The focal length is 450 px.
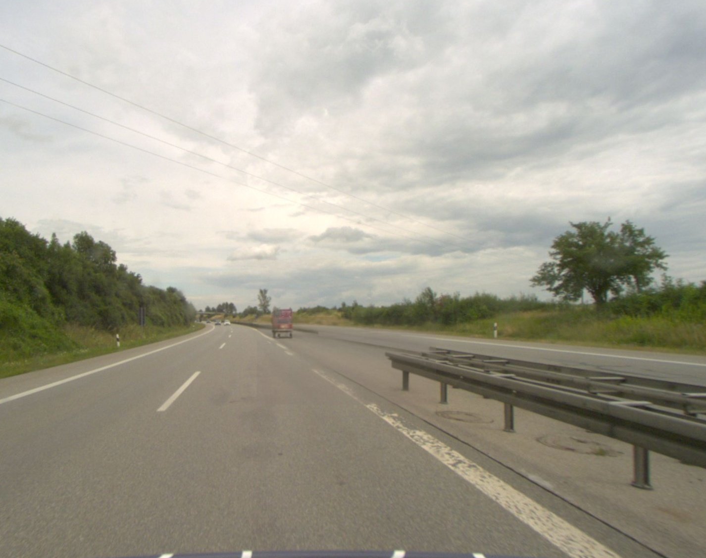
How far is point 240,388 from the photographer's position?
10.4m

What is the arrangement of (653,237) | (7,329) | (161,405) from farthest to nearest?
1. (653,237)
2. (7,329)
3. (161,405)

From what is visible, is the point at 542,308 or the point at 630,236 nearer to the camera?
the point at 630,236

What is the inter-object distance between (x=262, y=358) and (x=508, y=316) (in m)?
30.2

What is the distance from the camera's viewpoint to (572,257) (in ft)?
112

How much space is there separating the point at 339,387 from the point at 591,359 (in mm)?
11603

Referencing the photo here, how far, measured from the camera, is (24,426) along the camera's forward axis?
624 centimetres

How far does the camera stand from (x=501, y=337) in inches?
1235

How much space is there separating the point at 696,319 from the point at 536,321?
11.9 m

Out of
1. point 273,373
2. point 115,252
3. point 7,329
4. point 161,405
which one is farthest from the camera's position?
point 115,252

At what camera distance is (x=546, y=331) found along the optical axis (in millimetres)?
34260

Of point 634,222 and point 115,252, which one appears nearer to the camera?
point 634,222

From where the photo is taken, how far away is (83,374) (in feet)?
43.9

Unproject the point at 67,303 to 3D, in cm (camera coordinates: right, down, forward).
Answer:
(-2147, 169, 2980)

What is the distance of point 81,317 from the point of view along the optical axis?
3255 centimetres

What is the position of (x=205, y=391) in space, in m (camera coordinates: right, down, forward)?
(-3.50, 2.62, 9.82)

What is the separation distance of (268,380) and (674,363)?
13.3 meters

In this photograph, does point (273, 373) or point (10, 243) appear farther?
point (10, 243)

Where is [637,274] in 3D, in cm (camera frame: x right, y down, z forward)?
(1697, 4, 3358)

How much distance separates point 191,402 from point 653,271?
34791 millimetres

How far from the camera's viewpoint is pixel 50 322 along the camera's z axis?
2592 cm

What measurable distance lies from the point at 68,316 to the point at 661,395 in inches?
1325

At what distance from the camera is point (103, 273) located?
145 ft
